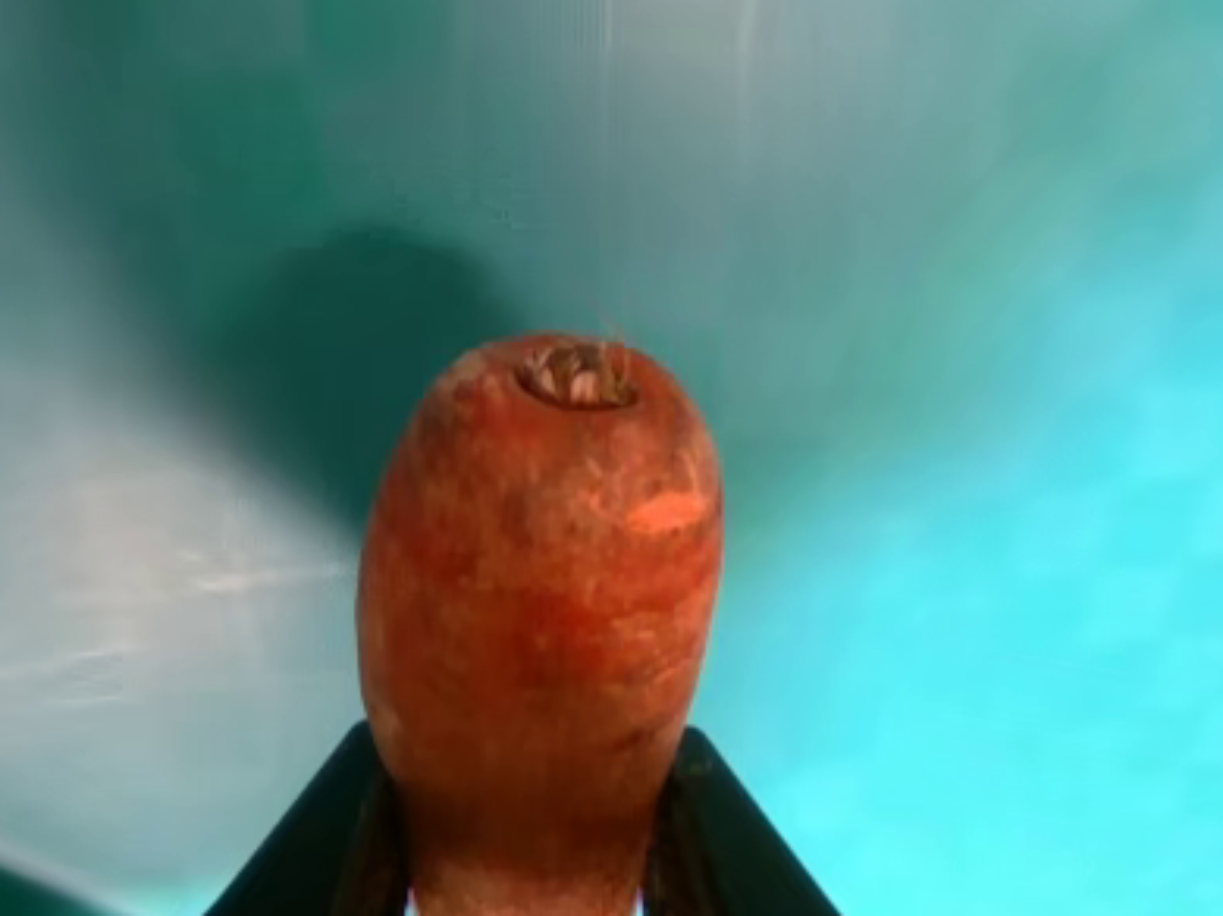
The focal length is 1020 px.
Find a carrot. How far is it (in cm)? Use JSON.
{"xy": [540, 541], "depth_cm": 6.3}
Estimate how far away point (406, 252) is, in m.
0.091
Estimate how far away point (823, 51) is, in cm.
8.9
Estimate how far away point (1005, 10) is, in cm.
9.0
